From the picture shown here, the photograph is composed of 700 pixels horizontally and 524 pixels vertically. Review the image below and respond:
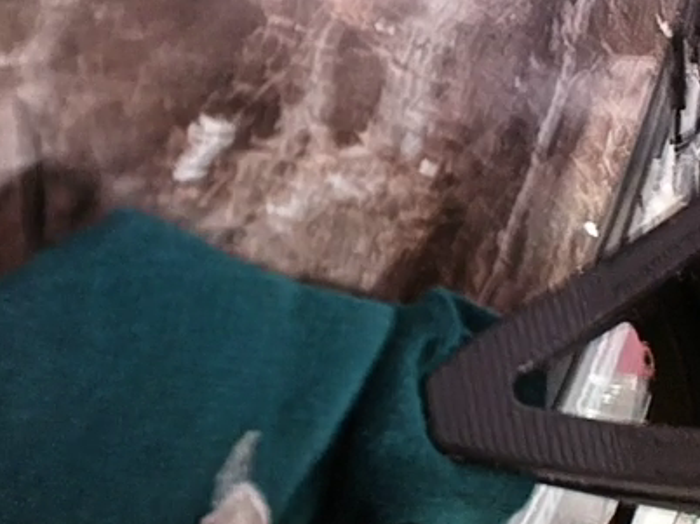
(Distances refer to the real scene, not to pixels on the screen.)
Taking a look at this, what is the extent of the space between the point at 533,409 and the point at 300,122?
57 mm

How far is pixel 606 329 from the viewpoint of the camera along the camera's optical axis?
98mm

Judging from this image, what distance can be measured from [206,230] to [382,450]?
0.144ft

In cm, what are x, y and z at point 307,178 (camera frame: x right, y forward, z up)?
(-0.6, 8.0, 1.1)

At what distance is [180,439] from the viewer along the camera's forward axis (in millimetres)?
73

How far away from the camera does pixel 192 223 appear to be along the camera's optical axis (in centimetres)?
6.5

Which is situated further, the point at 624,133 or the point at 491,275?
the point at 624,133

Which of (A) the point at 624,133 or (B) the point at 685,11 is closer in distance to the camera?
(A) the point at 624,133

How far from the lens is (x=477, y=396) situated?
93mm

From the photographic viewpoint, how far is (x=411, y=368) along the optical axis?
3.64 inches

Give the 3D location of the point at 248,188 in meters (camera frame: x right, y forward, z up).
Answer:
(-0.012, 0.071, 0.009)

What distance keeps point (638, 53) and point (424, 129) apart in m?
0.22

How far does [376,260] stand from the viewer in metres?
0.10

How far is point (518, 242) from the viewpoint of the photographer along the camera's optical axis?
0.15 meters

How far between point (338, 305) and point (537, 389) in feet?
0.13

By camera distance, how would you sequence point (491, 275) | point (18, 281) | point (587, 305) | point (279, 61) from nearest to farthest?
point (18, 281)
point (279, 61)
point (587, 305)
point (491, 275)

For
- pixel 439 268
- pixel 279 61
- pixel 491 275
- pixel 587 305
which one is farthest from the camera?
pixel 491 275

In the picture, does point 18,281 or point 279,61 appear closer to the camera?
point 18,281

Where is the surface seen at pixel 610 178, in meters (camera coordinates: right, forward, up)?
(0.113, 0.241, 0.036)

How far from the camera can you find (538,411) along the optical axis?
9.1 centimetres

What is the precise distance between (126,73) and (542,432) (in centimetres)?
7.8

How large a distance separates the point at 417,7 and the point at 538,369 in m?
0.06

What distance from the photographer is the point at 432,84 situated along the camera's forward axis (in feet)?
0.33
